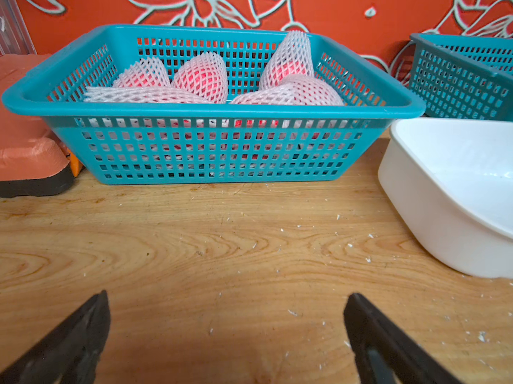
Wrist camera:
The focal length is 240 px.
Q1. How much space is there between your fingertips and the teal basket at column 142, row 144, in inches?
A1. Approximately 6.2 in.

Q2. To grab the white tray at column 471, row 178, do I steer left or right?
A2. For the white tray at column 471, row 178, it's right.

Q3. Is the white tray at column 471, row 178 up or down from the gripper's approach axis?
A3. Move down.

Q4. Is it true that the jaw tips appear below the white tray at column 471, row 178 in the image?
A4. Yes.

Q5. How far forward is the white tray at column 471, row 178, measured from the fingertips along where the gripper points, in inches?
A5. Roughly 7.2 in ahead of the tips.

